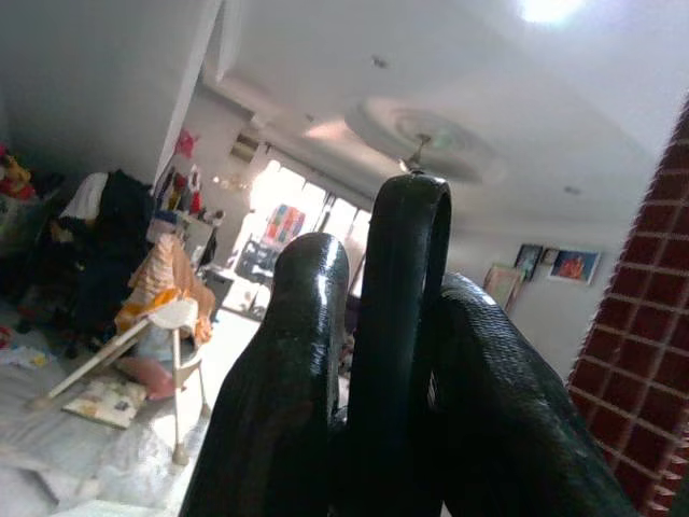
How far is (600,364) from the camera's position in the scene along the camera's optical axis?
0.596 meters

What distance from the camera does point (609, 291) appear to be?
2.092 ft

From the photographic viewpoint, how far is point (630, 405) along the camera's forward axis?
0.539 metres

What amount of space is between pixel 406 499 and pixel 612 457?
1.951 feet

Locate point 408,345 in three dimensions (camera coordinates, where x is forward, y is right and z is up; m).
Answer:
(0.074, 0.010, -0.015)

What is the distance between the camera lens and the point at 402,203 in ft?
0.254

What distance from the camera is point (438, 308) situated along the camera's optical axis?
7.8 cm

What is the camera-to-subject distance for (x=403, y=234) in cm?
7.9

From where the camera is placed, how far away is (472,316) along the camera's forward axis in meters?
0.074

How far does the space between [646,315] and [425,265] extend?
24.86 inches

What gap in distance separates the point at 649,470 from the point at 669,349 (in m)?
0.143

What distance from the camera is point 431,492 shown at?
0.244ft

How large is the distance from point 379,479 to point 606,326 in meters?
0.654

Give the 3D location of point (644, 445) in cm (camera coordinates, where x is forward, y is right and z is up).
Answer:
(50.9, 34.8, -21.9)

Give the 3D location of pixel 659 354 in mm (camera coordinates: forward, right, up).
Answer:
(537, 386, -120)

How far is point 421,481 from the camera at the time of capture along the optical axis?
2.84 inches

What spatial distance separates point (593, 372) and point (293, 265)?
2.098ft

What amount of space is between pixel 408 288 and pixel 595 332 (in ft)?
2.148
